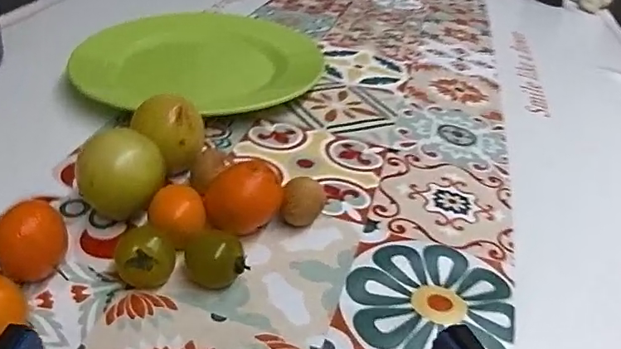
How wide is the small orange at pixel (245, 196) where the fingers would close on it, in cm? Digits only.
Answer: 4.3
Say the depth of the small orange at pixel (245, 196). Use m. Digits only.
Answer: 0.259
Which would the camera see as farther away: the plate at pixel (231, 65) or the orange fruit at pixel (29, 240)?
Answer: plate
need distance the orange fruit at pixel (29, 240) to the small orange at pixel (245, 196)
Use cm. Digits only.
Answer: 10.9
